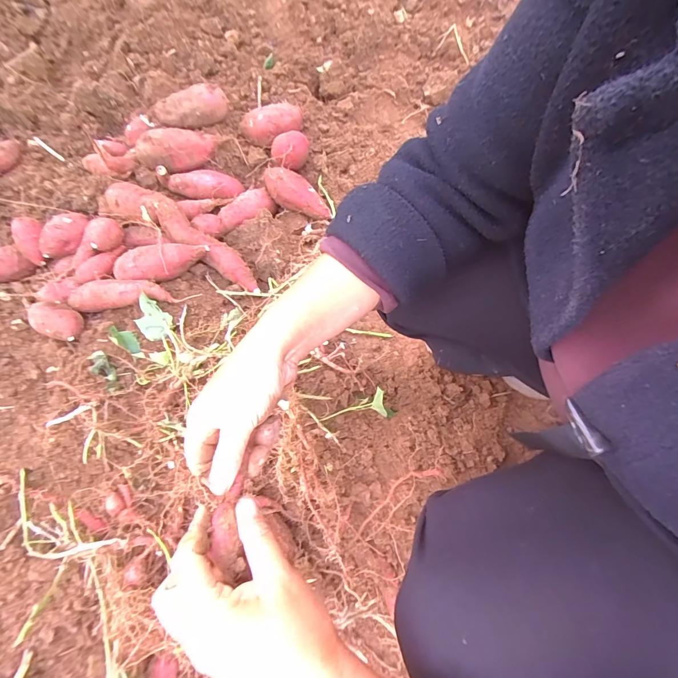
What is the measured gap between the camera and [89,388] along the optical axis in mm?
589

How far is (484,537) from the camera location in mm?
263

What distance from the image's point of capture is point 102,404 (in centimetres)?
56.2

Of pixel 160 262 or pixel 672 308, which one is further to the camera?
pixel 160 262

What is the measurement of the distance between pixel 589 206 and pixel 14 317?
889 millimetres

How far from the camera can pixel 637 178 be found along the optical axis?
0.139 metres

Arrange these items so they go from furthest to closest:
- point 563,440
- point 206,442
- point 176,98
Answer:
point 176,98
point 563,440
point 206,442

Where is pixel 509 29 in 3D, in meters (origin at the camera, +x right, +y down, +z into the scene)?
(0.107, -0.193, 0.224)

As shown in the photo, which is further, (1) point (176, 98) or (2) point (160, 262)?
(1) point (176, 98)

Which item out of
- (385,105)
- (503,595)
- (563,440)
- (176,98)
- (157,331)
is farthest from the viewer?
(385,105)

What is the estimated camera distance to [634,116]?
5.02 inches

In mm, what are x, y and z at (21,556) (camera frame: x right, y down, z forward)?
(-478, 327, 539)

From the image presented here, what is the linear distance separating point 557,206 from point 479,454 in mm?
487

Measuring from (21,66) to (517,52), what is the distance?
4.005 ft

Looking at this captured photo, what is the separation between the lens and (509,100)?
0.231m

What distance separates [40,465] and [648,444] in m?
0.757

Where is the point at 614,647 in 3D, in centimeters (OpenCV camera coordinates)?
(16.8, 18.8, 21.8)

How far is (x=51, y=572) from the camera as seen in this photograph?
1.693 ft

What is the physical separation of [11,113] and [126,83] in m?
0.275

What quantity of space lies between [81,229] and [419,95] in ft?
2.880

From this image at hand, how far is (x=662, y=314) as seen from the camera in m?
0.168

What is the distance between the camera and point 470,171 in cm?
27.5

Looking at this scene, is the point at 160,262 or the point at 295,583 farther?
the point at 160,262
